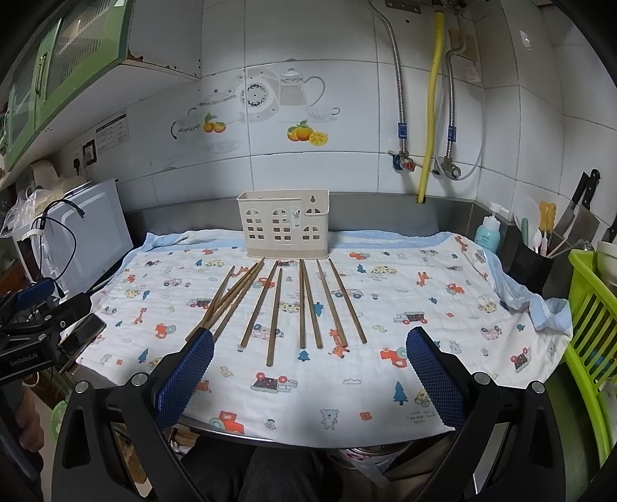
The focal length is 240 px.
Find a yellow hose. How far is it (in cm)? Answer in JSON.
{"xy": [425, 168], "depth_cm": 53.5}
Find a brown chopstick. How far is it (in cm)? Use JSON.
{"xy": [348, 300], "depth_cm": 40.4}
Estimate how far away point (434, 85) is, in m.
0.37
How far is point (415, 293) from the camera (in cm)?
41.2
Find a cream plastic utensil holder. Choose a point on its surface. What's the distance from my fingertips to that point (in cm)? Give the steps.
Where the fingertips would meet: pixel (309, 328), depth ≈ 12.9 cm
Cream plastic utensil holder: pixel (284, 224), depth ≈ 49.4 cm
Ahead = object depth - fingertip depth = 49.4 - 12.9 = 36.5 cm
Right of the fingertips ≈ -5.2 cm
Down from the fingertips ≈ -11.7 cm
Distance = sqrt(ahead^2 + right^2 + down^2) = sqrt(36.5^2 + (-5.2)^2 + (-11.7)^2) = 38.7 cm
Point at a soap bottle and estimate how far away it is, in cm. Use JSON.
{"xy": [487, 234], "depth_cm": 45.0}
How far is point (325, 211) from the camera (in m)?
0.52
